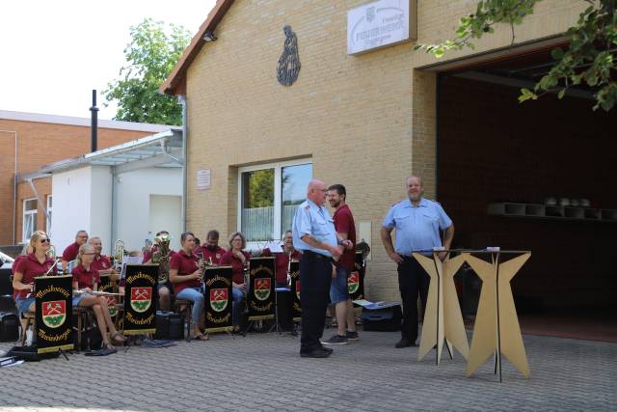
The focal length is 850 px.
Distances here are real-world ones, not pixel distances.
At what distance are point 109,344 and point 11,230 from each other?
2607 centimetres

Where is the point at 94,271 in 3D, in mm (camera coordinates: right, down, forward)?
(-2745, 843, 10984)

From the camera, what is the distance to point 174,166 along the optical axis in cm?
2573

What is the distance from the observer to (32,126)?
118 feet

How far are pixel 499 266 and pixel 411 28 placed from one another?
19.8 ft

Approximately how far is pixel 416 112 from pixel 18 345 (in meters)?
6.80

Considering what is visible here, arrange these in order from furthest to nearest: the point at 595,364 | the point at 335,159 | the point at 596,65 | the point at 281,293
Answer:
the point at 335,159 → the point at 281,293 → the point at 595,364 → the point at 596,65

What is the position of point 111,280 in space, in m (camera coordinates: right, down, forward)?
(-2.66, 1.00, 11.55)

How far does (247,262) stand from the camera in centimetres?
1284

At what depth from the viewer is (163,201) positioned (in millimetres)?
26500

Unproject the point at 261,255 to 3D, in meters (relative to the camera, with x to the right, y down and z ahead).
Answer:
(-0.71, 0.75, 13.04)

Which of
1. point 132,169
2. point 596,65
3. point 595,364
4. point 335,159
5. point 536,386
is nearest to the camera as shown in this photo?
point 596,65

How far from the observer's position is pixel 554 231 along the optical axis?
1777 centimetres

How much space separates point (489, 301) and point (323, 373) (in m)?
1.78

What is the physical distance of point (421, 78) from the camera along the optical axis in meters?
13.5

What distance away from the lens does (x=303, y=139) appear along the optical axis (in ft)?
51.1

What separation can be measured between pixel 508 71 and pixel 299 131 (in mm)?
4021

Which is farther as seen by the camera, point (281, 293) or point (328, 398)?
point (281, 293)

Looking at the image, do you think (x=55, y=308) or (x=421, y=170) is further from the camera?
(x=421, y=170)

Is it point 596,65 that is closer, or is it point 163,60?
point 596,65

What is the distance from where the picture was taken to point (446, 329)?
30.1ft

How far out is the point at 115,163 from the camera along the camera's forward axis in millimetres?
24266

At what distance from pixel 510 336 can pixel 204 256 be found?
5.91m
